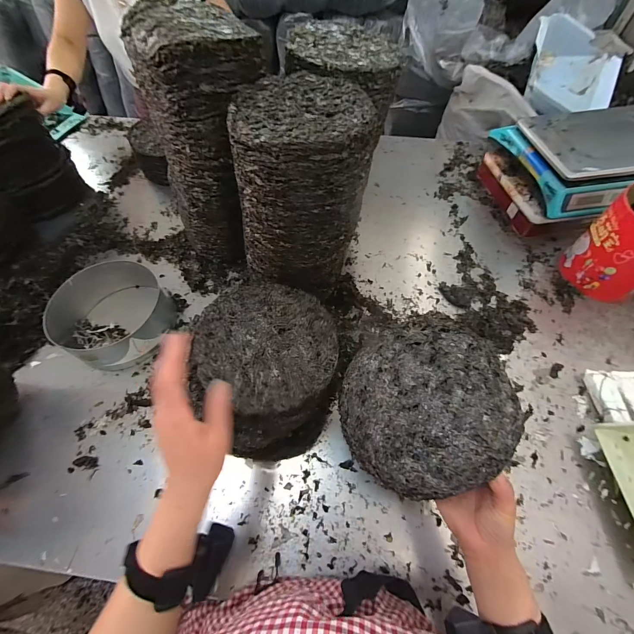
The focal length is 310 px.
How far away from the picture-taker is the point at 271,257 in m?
0.508

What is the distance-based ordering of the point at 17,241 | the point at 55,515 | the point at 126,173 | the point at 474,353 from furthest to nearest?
the point at 126,173, the point at 17,241, the point at 55,515, the point at 474,353

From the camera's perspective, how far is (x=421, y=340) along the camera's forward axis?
39.7 centimetres

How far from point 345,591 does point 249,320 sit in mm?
353

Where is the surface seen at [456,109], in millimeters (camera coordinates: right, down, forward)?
(470, -700, 1043)

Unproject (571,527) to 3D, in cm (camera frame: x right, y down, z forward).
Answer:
(38.8, 32.2, 47.2)

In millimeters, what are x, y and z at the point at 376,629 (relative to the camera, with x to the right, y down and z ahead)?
(46, 241, 238)

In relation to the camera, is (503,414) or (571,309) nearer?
(503,414)

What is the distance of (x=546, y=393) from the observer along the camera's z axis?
579 mm

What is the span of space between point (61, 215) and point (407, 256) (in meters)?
0.913

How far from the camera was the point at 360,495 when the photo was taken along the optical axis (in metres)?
0.494

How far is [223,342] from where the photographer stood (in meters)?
0.433

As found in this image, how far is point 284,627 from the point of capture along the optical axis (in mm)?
232

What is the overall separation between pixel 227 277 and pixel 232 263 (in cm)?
3.6

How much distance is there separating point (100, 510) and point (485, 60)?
151.2 cm

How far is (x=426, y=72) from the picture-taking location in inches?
46.20

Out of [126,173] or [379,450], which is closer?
[379,450]

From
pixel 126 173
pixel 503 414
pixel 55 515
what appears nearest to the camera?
pixel 503 414

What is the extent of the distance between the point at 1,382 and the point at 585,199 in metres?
1.204

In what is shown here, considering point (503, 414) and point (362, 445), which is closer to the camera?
point (503, 414)

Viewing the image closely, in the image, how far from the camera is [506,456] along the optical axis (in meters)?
0.316

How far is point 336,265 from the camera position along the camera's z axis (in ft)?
1.857

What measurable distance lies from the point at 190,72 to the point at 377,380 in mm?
480
